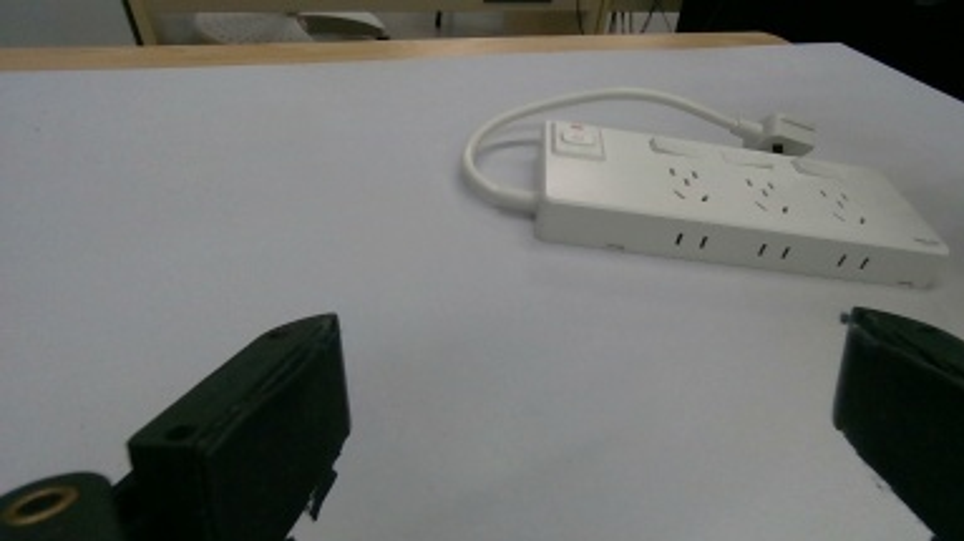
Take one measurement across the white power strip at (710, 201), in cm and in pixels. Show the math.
Physical span ≈ 21.2 cm
Opposite edges: (545, 179), (934, 231)
Apparent span = √((934 − 545)² + (231 − 179)²) = 392 px
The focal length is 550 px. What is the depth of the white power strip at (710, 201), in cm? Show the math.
Depth = focal length × physical span / apparent span = 550 × 21.2 / 392 = 29.7 cm
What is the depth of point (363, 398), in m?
0.192
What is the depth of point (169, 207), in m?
0.251
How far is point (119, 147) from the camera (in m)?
0.279
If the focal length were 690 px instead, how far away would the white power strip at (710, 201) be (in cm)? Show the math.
Depth = focal length × physical span / apparent span = 690 × 21.2 / 392 = 37.3 cm
